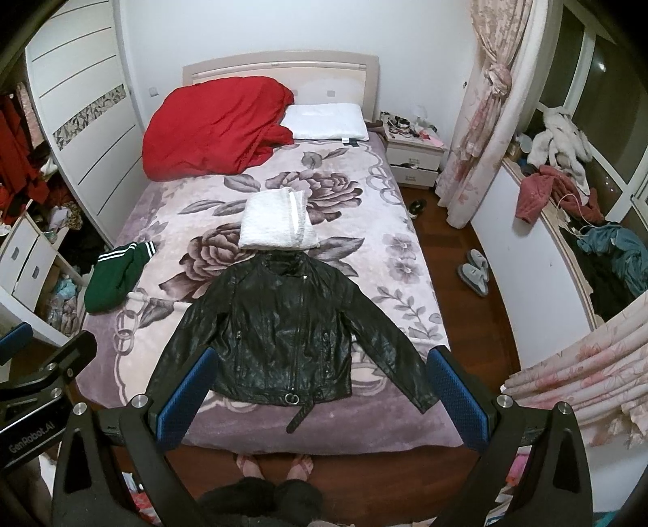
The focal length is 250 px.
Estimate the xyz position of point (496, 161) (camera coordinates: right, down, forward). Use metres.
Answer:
(1.006, -0.677, 1.091)

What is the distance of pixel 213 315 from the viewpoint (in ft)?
2.19

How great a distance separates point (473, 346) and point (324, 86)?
1837 millimetres

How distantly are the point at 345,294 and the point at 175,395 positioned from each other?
0.68 m

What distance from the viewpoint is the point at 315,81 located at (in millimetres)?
1285

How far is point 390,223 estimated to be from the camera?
0.95 meters

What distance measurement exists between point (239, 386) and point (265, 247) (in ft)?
1.48

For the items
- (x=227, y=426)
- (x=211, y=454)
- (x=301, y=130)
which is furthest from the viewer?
(x=301, y=130)

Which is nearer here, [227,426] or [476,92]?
[227,426]

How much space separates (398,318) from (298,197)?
20.96 inches

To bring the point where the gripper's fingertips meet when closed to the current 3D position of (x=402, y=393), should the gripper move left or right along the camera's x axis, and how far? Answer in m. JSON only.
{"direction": "right", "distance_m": 0.209}

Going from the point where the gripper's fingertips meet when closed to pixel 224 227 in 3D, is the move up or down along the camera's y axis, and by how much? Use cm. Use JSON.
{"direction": "up", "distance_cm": 22.8}

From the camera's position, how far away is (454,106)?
4.631ft

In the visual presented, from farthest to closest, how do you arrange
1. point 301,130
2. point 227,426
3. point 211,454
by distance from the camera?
1. point 301,130
2. point 211,454
3. point 227,426

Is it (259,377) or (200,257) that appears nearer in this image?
(259,377)

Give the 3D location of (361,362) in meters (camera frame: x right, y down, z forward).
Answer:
(0.101, 0.231, 0.653)

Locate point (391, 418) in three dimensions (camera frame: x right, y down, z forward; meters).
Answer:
(0.177, 0.374, 0.575)

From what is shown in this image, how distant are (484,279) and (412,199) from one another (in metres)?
0.80

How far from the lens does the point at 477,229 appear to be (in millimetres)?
1469

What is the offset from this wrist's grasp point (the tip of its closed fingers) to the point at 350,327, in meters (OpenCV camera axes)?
(0.073, 0.103, 0.566)

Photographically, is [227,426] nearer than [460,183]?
Yes

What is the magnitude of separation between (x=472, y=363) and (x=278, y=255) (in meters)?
1.11

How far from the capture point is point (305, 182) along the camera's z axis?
107.4 centimetres

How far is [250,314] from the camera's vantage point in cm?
68.9

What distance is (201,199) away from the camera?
3.281ft

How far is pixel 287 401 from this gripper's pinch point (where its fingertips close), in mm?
543

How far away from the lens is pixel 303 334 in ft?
2.23
